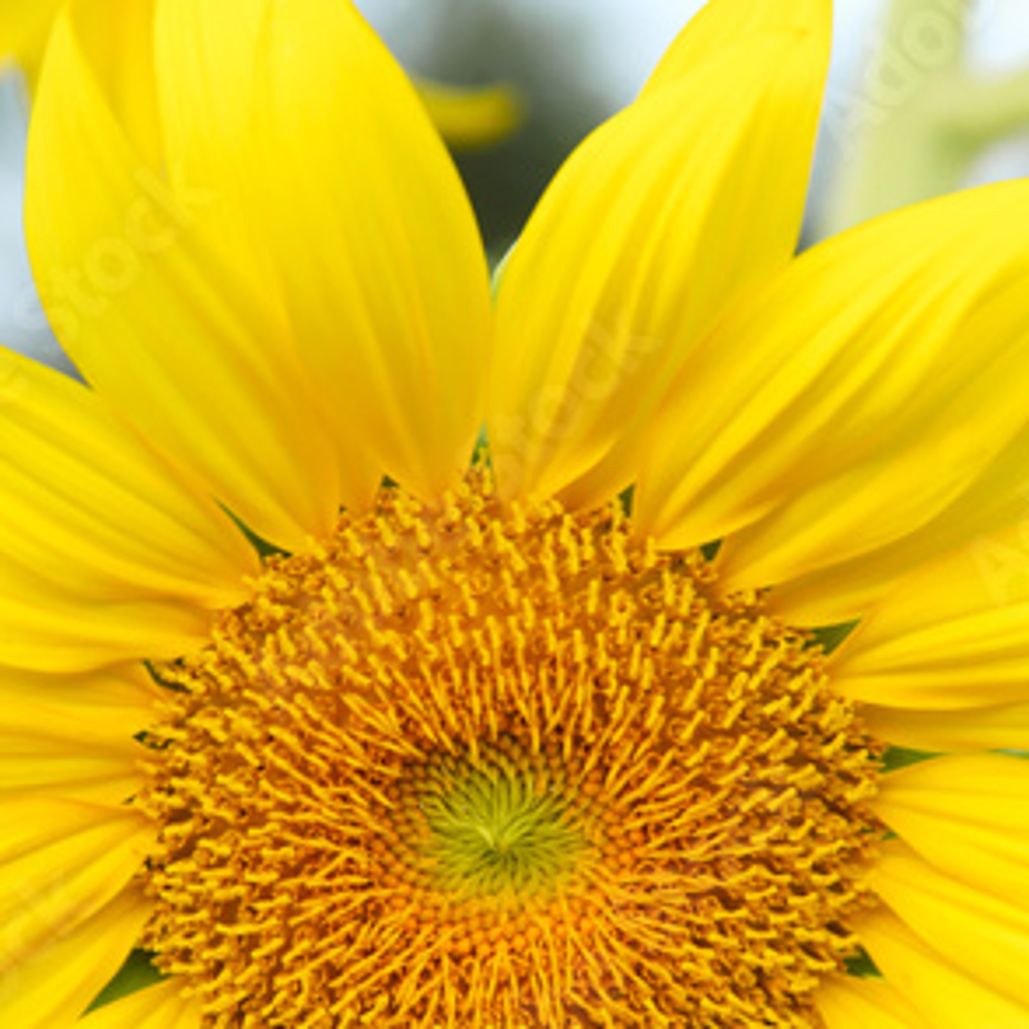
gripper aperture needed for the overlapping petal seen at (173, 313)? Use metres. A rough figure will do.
0.02 m

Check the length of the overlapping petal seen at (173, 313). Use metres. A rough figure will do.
0.05 m

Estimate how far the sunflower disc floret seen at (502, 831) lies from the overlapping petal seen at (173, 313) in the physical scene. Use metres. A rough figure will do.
0.07 m

